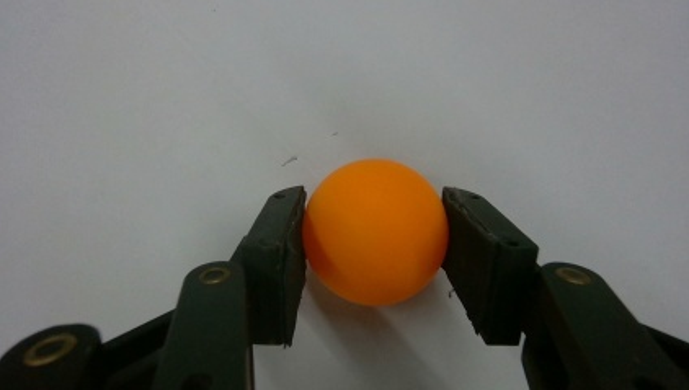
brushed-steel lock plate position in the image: no brushed-steel lock plate visible
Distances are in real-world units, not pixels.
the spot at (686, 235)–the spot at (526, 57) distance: 87mm
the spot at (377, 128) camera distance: 131mm
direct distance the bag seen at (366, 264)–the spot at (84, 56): bag not found
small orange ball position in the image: (376, 230)
